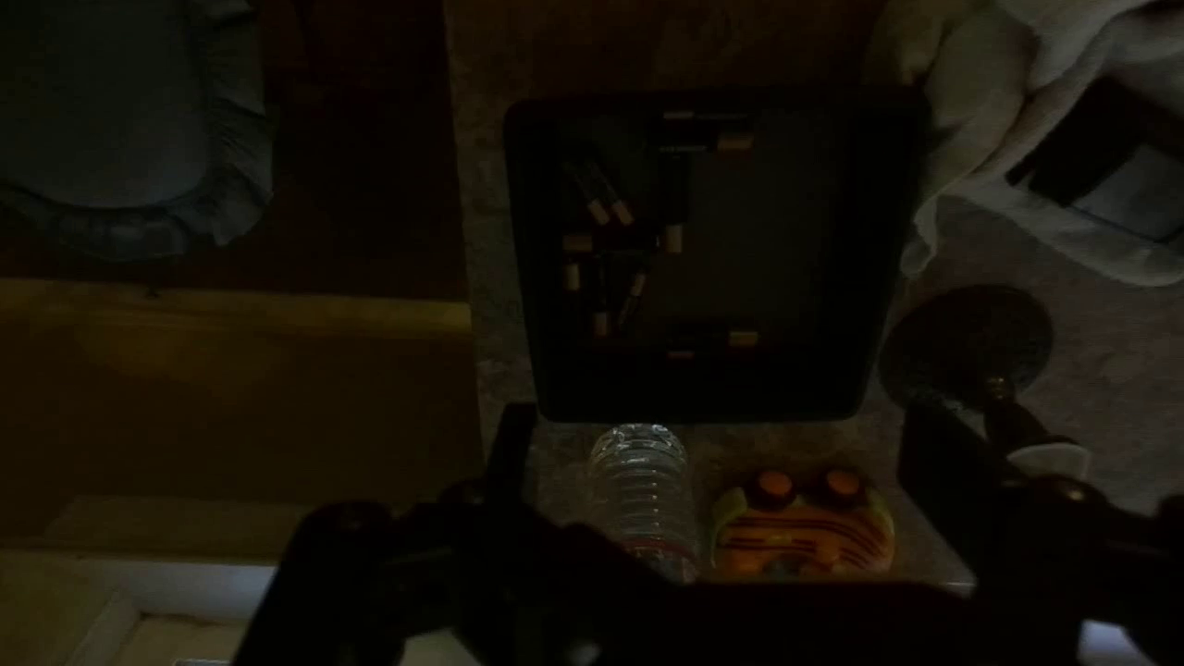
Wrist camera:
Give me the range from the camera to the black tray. about 36.6 cm
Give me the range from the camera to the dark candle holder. about 37.6 cm
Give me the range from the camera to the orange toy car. about 42.3 cm
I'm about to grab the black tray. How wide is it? about 17.2 cm
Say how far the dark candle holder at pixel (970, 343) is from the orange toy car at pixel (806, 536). about 15.0 cm
